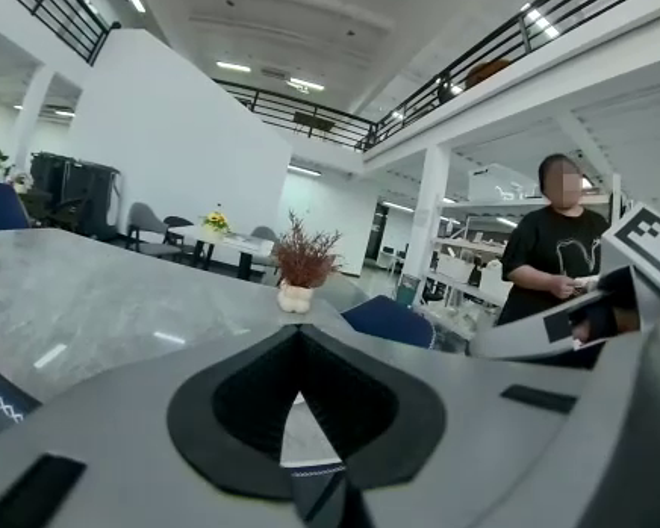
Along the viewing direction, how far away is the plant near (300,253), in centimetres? ~67 centimetres
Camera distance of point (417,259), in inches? ~118 inches
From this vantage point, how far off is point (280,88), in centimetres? ~648 centimetres
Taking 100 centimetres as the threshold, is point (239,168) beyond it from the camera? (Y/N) Y
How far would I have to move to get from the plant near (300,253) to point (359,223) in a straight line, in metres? ~5.83 metres
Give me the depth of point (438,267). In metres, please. ~2.77 metres
